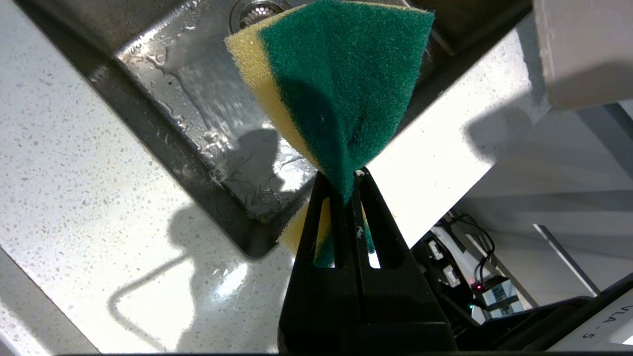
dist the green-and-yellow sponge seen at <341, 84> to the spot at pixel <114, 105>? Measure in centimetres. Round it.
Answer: 33 cm.
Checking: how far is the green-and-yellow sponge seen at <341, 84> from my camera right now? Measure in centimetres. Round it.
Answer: 9 cm.
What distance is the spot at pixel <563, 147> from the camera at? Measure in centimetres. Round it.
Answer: 59 cm.
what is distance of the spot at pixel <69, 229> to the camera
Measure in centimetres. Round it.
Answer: 30 cm.
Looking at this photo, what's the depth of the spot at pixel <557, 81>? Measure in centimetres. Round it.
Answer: 34 cm.
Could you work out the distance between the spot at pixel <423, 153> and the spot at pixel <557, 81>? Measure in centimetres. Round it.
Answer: 16 cm.
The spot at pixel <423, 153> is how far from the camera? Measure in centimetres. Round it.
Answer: 36 cm.
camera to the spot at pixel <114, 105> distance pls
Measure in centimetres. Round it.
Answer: 33 cm.
